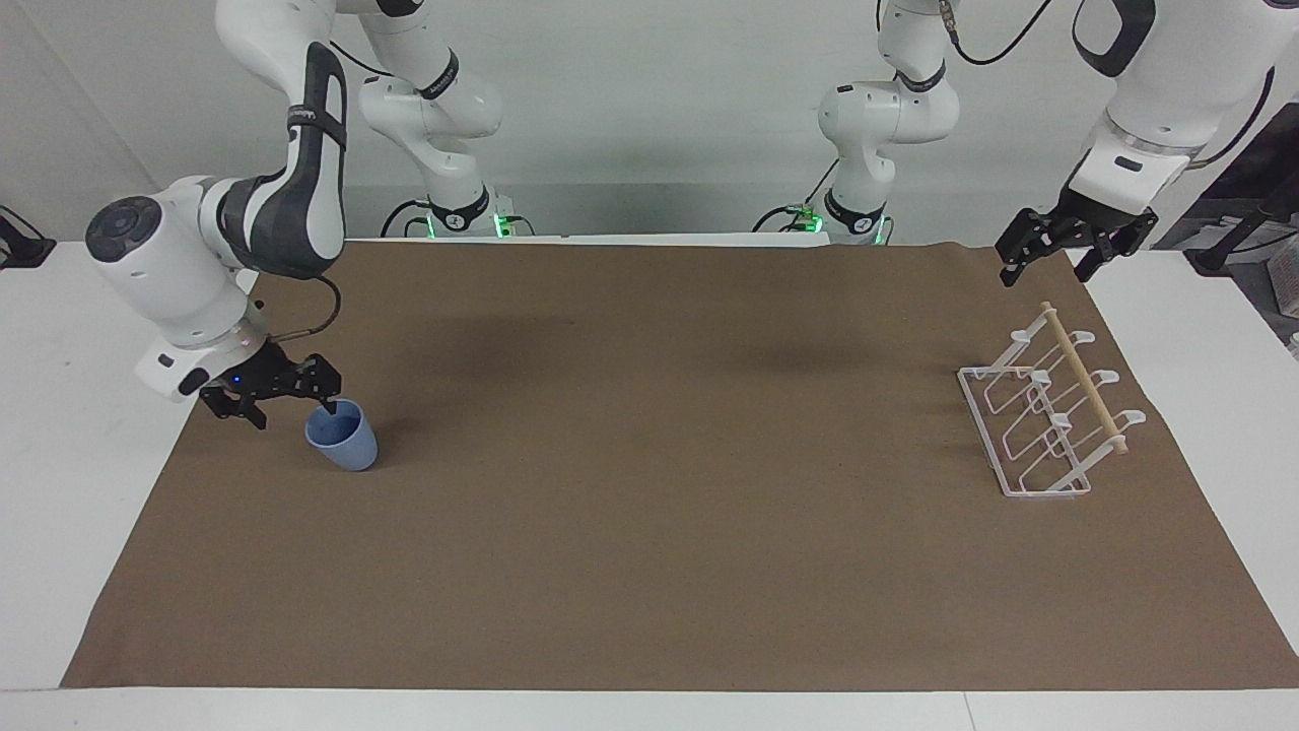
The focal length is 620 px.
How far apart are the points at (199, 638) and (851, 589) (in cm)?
86.5
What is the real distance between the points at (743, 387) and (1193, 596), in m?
0.688
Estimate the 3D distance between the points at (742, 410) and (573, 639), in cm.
43.2
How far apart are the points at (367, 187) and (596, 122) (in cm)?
72.2
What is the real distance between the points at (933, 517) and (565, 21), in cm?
134.1
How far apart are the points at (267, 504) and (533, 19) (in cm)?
120.8
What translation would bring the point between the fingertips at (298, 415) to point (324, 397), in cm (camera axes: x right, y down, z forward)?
5.4, -2.7, -3.8
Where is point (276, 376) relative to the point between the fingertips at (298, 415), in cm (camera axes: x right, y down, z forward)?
3.3, -5.5, -10.6
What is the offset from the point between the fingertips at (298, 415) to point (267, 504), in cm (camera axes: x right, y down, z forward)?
-8.8, 13.6, 7.5
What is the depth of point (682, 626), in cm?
82.9
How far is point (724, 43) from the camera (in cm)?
154.4
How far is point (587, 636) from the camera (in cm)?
81.9
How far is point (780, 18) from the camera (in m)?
1.499
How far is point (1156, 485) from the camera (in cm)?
96.5
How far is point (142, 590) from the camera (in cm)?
84.0
